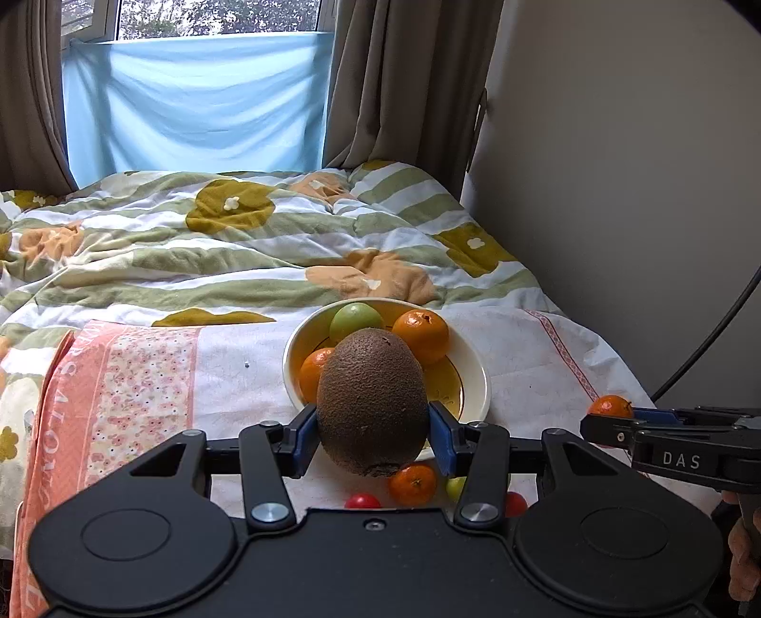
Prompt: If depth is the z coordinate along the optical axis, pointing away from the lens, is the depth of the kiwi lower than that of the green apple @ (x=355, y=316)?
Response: yes

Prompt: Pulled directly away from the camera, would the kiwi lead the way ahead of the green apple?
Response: no

